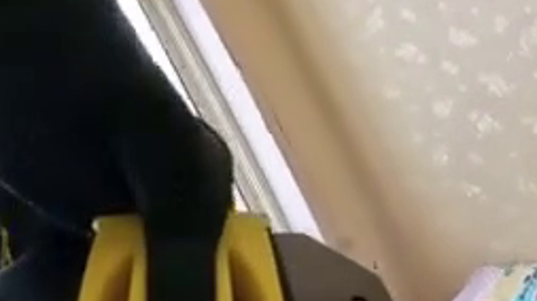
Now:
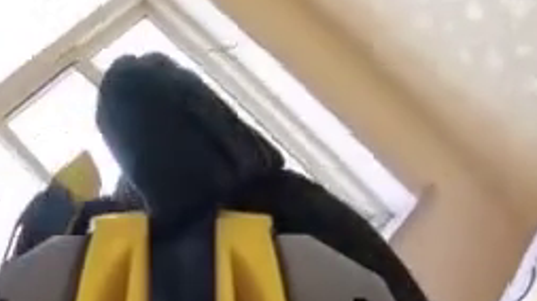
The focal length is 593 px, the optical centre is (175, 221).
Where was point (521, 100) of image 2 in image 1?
[455, 199]
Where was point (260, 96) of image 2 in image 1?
[219, 109]
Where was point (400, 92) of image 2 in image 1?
[348, 148]
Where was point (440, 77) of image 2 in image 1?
[390, 150]
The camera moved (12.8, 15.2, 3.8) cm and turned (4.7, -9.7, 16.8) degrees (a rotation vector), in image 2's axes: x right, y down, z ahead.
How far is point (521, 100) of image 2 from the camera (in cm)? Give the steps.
Match in image 1: (455, 199)
Lens distortion: too large to triangulate
Depth ≈ 185.7 cm
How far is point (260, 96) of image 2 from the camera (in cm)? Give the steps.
Match in image 1: (219, 109)
Lens distortion: small
Without the rotation = (219, 109) rotated by (-4.7, 9.7, -16.8) degrees = (292, 133)
Parallax in y = 133 − 96 = 37 px
Pixels from centre = 133 − 221 = -88 px
Depth = (focal length × move down − pixels from centre × move ahead) / parallax = (593 × 15.2 − (-88) × 3.8) / 37 = (9013.6 − (-334.4)) / 37 = 9348 / 37 = 252.6 cm
